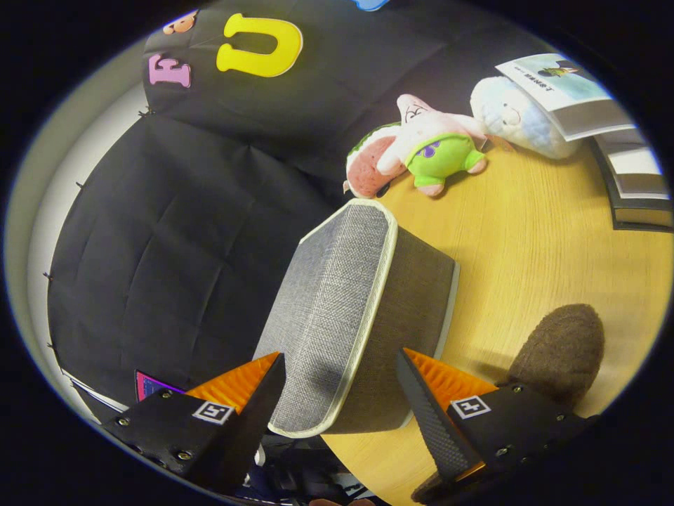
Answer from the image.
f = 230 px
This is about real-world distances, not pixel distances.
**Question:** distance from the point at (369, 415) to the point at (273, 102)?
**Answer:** My estimate is 90.8 centimeters.

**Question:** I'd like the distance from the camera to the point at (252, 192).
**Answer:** 97.7 centimeters.

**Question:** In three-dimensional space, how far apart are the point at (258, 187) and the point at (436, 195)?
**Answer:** Roughly 83.8 centimeters in a straight line.

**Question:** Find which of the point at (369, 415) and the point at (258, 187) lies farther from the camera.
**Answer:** The point at (258, 187) is further away.

